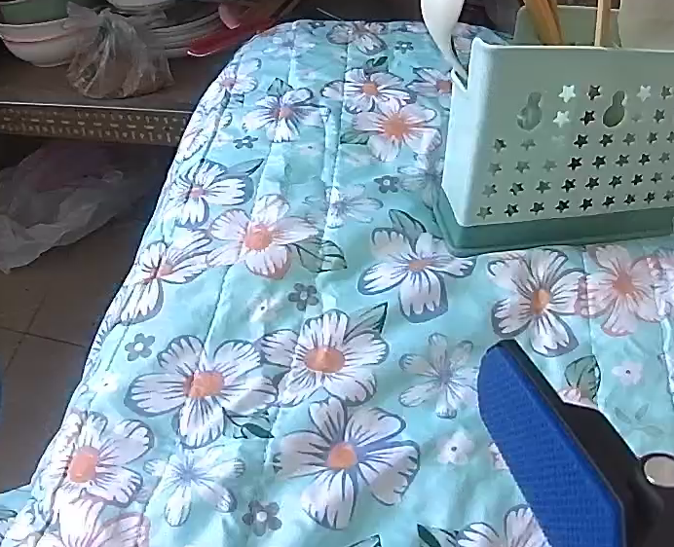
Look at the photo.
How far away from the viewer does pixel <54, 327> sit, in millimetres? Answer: 905 millimetres
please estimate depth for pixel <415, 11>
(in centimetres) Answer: 72.9 centimetres
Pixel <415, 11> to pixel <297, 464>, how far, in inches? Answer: 25.1 inches
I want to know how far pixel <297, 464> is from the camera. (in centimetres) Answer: 27.9 centimetres
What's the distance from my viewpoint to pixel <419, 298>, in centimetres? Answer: 34.6 centimetres
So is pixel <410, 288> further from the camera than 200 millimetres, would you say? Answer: yep
